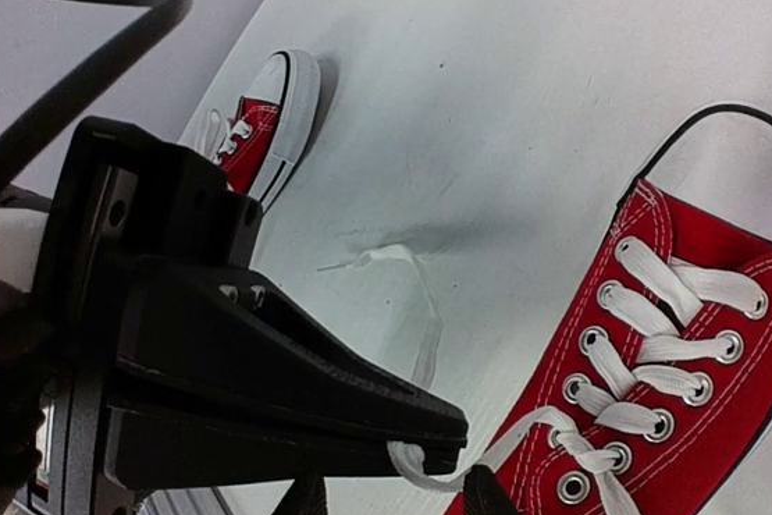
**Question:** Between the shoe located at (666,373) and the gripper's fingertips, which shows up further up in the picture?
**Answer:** the shoe located at (666,373)

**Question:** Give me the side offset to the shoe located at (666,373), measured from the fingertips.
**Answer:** right: 7.7 cm

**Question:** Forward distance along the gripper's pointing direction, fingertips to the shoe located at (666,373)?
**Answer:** around 3.1 cm

